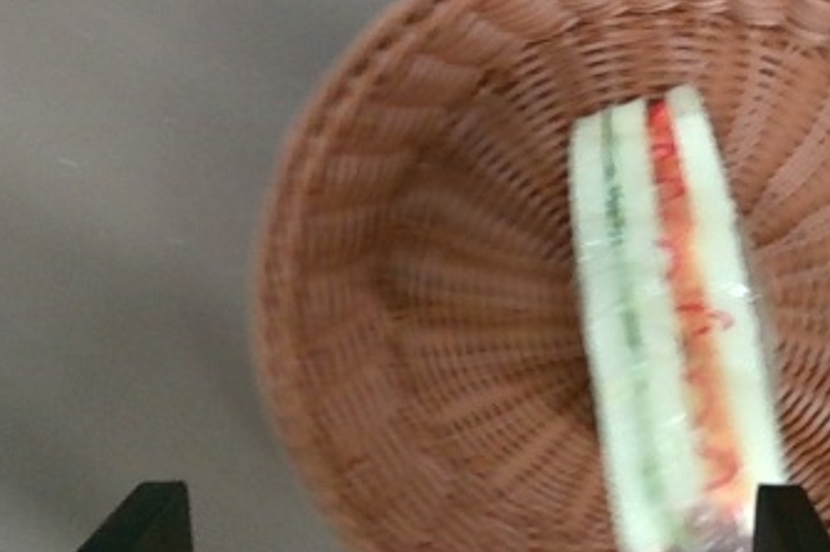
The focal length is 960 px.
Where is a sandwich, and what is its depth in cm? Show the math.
Location: (675, 342)
Opposite edges: (589, 360), (761, 333)
Size in the image = √((761 - 589)² + (360 - 333)²) = 174 px
True size ≈ 5.1 cm
Depth = focal length × true size / size in the image = 960 × 5.1 / 174 = 28.1 cm
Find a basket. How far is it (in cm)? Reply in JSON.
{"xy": [372, 157], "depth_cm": 34.7}
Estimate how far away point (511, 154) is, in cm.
35.8
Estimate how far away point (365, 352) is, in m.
0.38
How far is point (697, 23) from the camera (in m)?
0.34
